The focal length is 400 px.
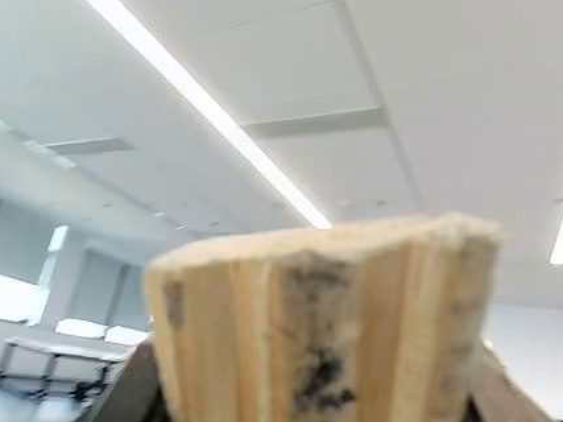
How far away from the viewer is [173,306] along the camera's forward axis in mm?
59

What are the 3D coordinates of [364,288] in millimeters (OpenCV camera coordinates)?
(12, 11, 56)

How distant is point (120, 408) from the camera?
0.190 feet

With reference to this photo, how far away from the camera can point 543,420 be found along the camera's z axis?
0.052 m

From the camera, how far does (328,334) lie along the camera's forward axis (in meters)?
0.057

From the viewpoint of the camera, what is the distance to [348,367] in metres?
0.056

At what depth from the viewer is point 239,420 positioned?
0.058 m

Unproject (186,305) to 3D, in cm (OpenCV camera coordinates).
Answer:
(-1.4, 1.4, 5.8)

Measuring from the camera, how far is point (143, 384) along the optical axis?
6.2cm

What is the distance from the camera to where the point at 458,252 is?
5.4 cm

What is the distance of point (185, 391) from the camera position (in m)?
0.059

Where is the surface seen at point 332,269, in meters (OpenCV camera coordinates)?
(0.007, 0.008, 0.057)
